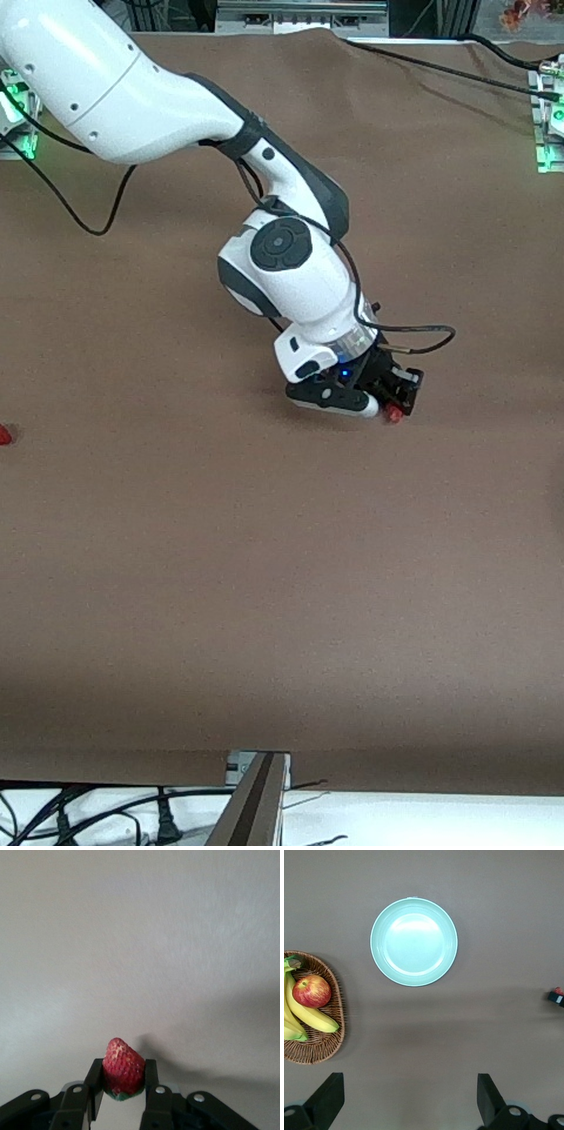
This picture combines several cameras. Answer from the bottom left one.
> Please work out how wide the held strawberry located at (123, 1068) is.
0.026 meters
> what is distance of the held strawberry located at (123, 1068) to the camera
0.139 meters
